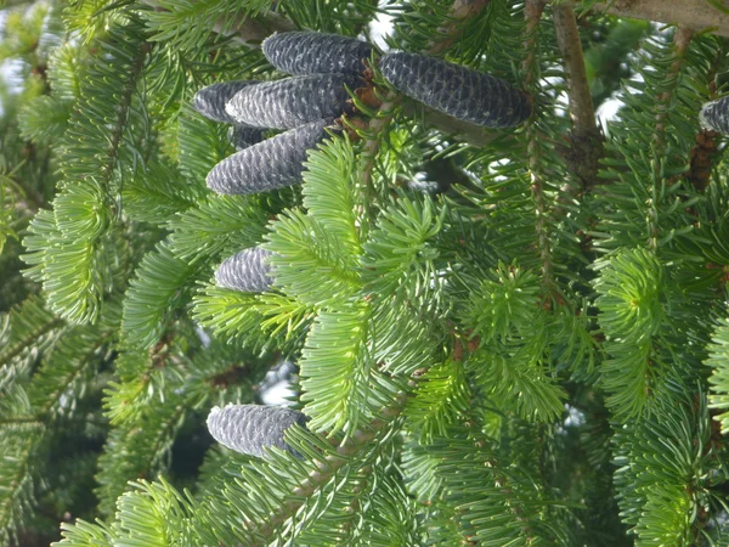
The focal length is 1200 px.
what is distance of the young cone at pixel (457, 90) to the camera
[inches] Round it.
About 21 inches
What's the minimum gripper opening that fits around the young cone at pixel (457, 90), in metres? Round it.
About 0.02 metres
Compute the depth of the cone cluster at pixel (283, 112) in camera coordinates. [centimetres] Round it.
About 55 centimetres
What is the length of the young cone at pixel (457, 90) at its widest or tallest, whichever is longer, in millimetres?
About 72 millimetres
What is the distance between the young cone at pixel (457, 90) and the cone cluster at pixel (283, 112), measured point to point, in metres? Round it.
About 0.08 metres
